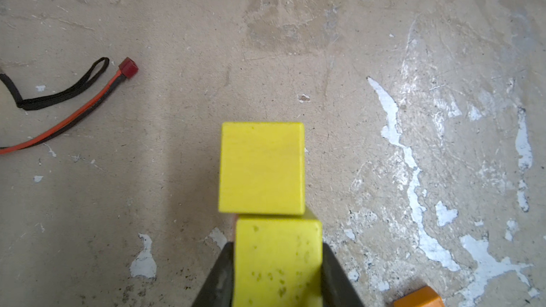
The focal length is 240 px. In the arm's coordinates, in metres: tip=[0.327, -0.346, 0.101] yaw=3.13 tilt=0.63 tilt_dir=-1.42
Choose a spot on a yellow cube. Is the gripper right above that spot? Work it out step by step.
Yellow cube: at (278, 270)
Going straight down, the gripper lands at: (274, 260)
Offset right in the picture ≈ 0.004 m
Offset up in the picture ≈ 0.003 m
Picture right, in the arm's axes = (cos(yaw), sin(yaw)) = (cos(3.13), sin(3.13)) = (-1.000, 0.012)
Picture up, in the arm's axes = (-sin(yaw), cos(yaw)) = (-0.012, -1.000)
Move = offset right × picture right + offset up × picture up = 0.004 × (-1.000, 0.012) + 0.003 × (-0.012, -1.000) = (-0.004, -0.003) m
Goal = tip + move = (0.327, -0.346) + (-0.004, -0.003) = (0.323, -0.349) m
Distance to move = √((-0.004)² + (-0.003)²) = 0.005 m
Lined up (within 0.02 m)? 0.005 < 0.02, so yes
